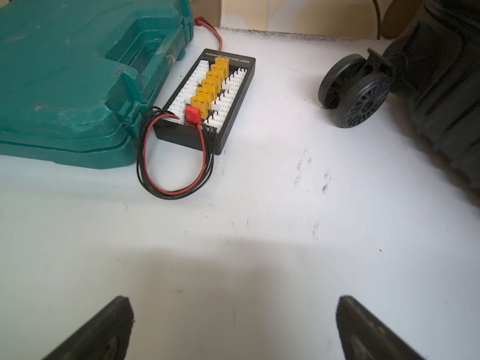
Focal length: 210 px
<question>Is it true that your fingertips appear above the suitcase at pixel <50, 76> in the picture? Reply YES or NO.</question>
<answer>NO</answer>
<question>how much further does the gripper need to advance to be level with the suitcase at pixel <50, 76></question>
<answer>0.119 meters</answer>
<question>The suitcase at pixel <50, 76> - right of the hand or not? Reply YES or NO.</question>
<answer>NO</answer>
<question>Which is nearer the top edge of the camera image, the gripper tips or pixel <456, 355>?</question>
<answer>the gripper tips</answer>
